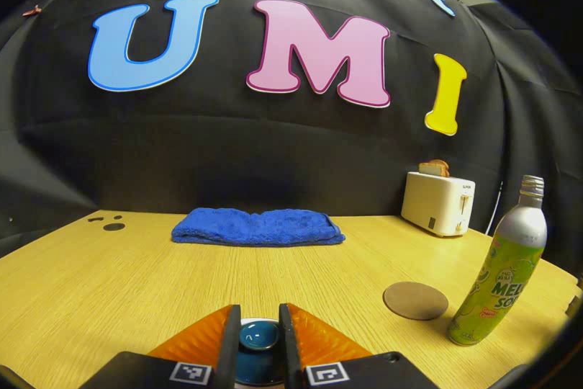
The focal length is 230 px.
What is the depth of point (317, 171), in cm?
52.8
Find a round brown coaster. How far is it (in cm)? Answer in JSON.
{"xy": [415, 301], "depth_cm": 20.1}
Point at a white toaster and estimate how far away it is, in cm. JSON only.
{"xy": [437, 202], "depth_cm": 42.5}
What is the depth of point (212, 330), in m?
0.10
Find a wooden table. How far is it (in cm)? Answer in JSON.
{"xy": [88, 277], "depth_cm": 23.1}
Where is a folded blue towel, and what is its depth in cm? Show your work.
Location: (258, 227)
Opposite edges: (175, 226), (339, 229)
Size in the image = sqrt((339 - 175)^2 + (229 - 226)^2) = 164 px
Real size: about 32.7 cm
Distance = focal length * real size / size in the image = 230 * 32.7 / 164 = 45.9 cm
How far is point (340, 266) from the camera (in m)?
0.32
